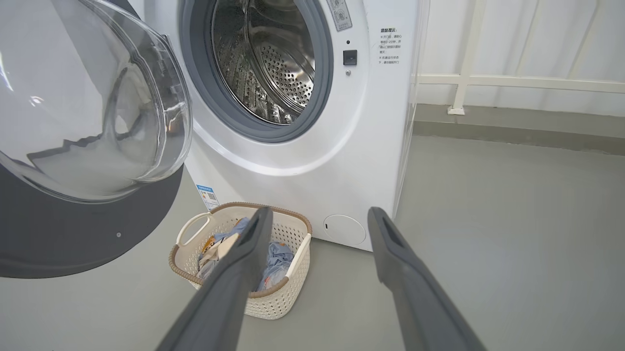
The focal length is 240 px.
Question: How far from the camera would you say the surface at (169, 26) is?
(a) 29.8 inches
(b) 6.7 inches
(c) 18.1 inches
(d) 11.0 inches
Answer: c

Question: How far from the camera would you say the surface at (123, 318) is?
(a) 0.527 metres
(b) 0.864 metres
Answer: a

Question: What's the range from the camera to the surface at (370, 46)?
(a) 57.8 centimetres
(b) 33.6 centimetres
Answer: b

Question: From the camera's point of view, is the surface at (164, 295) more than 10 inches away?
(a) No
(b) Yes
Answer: b

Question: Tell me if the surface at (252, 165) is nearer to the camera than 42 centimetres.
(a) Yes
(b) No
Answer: b

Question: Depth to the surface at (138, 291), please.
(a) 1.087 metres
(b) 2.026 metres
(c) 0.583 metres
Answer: c

